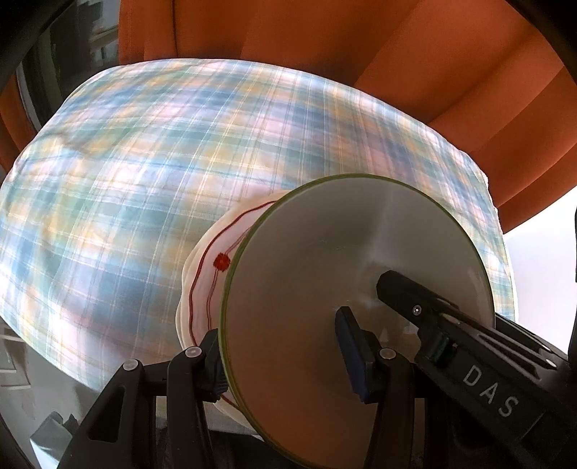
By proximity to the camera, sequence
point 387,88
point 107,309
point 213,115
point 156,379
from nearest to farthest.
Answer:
point 156,379
point 107,309
point 213,115
point 387,88

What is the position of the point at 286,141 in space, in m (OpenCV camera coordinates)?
(-0.006, -0.148, 0.272)

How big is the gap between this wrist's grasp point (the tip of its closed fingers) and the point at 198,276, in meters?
0.06

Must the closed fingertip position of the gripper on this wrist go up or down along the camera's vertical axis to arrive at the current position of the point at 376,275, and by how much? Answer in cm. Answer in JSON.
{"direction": "up", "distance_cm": 2.1}

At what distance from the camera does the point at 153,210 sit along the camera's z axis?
0.19 meters

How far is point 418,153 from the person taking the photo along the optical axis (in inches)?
14.61

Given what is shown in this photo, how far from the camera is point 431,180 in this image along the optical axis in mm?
346

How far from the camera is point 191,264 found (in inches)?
5.65

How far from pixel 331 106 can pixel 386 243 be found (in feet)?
1.15

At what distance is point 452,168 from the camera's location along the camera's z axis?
40.9 cm

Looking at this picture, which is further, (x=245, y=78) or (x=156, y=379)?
(x=245, y=78)

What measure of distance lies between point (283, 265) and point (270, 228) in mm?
21

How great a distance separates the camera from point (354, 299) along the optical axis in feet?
0.39

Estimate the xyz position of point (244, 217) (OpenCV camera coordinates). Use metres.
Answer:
(-0.033, -0.025, 0.154)

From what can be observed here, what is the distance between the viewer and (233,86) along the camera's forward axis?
301 mm

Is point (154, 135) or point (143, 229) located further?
point (154, 135)

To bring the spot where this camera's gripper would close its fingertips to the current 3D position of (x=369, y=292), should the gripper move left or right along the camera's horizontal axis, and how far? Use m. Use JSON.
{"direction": "right", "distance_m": 0.046}

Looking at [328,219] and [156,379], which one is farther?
[328,219]

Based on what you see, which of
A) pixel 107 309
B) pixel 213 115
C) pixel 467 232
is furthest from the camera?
pixel 467 232

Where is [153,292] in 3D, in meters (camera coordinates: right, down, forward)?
(-0.122, 0.036, 0.166)

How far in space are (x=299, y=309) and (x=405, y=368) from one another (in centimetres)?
5.8

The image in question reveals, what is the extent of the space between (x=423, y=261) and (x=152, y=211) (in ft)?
0.77

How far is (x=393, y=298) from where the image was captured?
10.9 cm

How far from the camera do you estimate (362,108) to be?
379mm

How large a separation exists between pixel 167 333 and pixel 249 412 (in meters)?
0.14

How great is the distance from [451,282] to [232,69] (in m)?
0.49

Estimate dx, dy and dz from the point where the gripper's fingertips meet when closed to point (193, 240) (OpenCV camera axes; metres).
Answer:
(-0.091, -0.045, 0.062)
